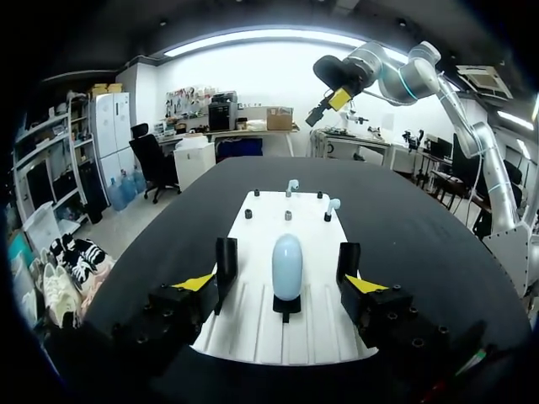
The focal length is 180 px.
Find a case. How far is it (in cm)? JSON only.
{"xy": [288, 252], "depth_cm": 12.4}
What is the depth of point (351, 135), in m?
2.08
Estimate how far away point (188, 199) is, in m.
0.35
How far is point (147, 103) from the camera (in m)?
2.25
